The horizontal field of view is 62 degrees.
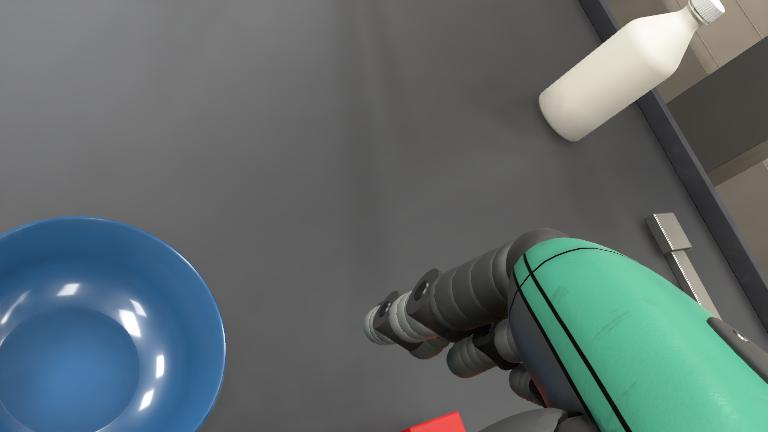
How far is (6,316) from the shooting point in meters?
0.304

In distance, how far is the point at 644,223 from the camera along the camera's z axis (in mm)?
790

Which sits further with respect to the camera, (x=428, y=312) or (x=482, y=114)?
(x=482, y=114)

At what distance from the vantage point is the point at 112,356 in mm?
328

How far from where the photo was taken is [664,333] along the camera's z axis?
0.097m

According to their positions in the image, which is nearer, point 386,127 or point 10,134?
point 10,134

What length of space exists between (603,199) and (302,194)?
0.428m

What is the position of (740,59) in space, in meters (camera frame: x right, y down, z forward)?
(0.645, -0.283, 1.154)

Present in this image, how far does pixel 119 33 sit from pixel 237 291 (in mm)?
201

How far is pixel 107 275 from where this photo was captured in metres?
0.335

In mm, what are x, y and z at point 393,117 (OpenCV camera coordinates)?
(9, -90, 585)

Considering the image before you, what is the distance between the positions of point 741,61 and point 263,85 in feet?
3.285

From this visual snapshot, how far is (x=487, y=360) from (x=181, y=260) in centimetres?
18.1

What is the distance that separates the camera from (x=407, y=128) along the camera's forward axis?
1.934 ft

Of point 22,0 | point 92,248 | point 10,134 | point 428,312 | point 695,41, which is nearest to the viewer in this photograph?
point 428,312

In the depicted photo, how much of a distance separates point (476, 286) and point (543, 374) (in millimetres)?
47

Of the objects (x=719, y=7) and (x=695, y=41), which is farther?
(x=695, y=41)

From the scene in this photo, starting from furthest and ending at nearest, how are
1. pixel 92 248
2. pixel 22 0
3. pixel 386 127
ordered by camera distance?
pixel 386 127
pixel 22 0
pixel 92 248

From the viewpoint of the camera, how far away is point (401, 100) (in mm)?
605

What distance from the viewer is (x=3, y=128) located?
0.359 metres

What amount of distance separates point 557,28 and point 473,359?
81.2 centimetres

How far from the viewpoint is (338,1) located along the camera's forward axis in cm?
62.3

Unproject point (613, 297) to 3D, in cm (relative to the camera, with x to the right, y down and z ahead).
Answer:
(3.9, 1.4, 10.8)
